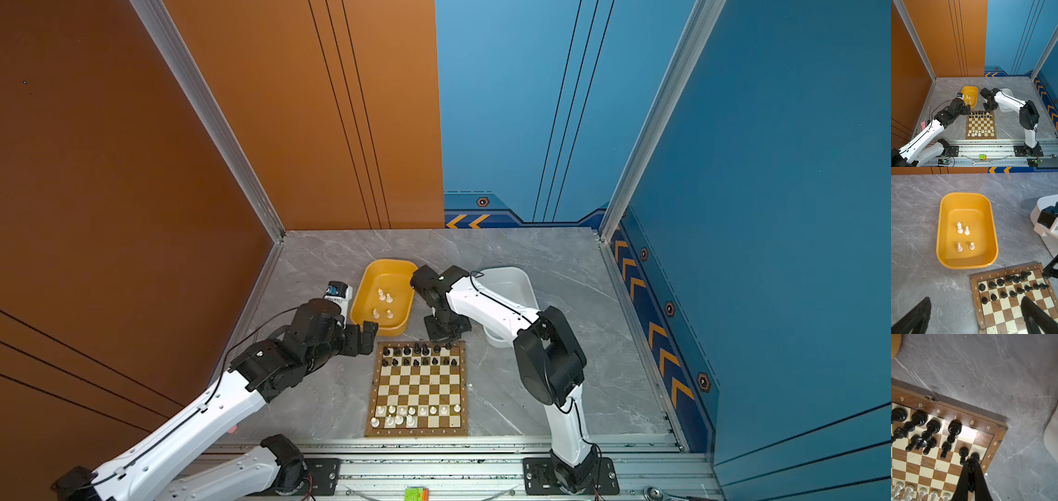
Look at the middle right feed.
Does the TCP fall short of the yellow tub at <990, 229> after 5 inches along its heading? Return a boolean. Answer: True
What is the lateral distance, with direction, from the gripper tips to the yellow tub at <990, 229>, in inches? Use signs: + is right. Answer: 1.9
